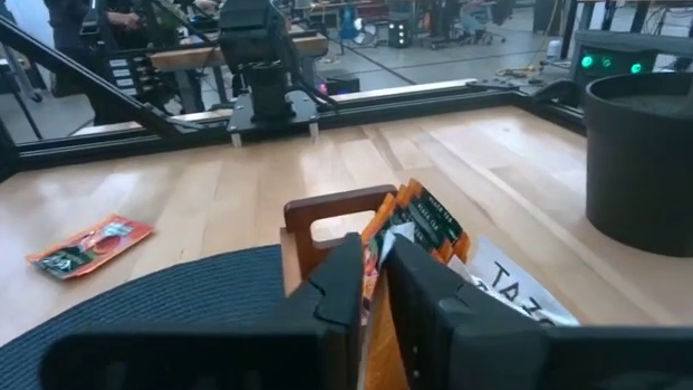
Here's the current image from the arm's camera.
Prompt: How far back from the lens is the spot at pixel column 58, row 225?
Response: Around 34 cm.

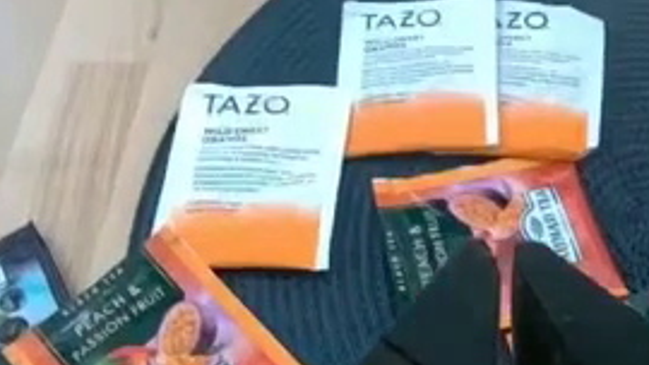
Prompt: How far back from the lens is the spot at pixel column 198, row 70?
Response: Around 34 cm.

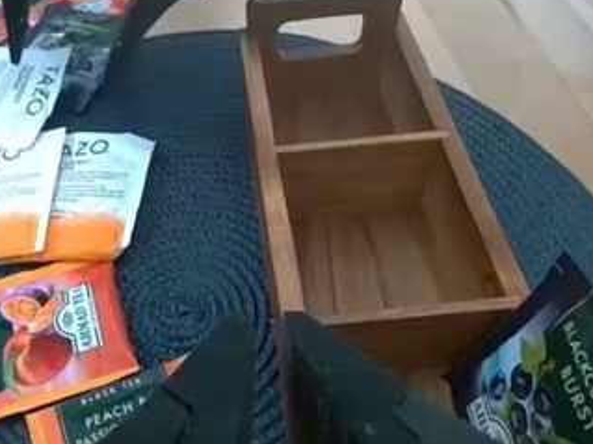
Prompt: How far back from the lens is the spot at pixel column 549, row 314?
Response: Around 17 cm.

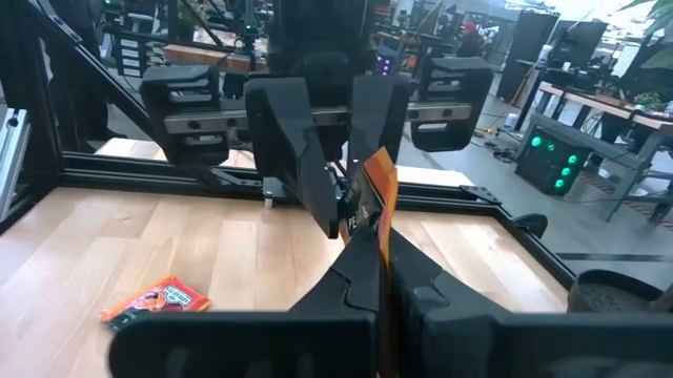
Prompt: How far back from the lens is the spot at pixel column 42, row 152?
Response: Around 45 cm.

